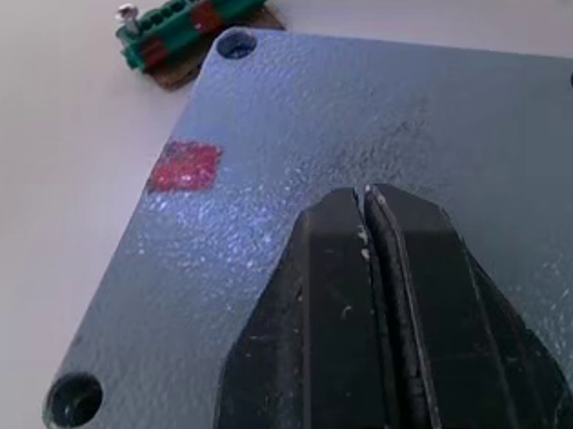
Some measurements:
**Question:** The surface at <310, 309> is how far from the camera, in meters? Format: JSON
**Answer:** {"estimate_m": 0.07}

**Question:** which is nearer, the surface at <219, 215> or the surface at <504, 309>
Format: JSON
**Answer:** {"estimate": "surface at <504, 309>"}

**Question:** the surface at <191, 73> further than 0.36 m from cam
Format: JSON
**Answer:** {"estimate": false}

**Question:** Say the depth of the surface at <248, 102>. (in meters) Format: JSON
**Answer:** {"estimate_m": 0.12}

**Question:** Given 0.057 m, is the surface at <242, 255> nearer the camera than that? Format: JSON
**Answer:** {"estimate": false}

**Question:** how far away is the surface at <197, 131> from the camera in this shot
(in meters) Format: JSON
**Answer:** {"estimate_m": 0.12}

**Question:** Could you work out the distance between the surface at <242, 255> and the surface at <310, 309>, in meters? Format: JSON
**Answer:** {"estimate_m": 0.03}

